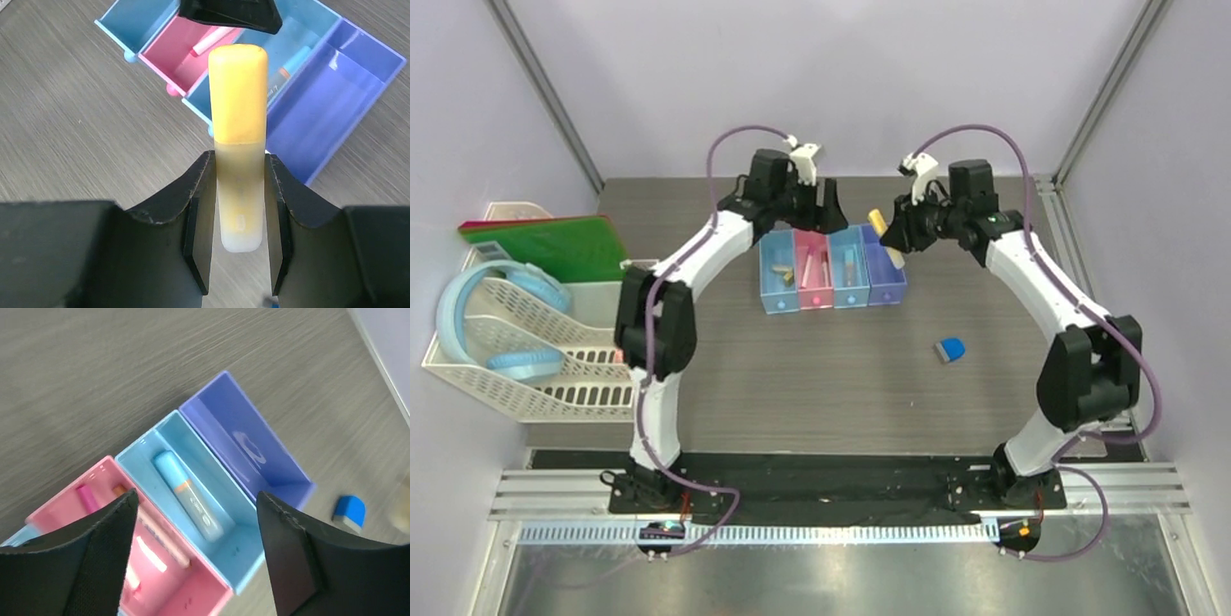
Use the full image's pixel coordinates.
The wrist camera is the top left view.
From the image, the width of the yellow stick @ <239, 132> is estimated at 2.2 cm.
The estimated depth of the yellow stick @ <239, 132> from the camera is 12.4 cm.
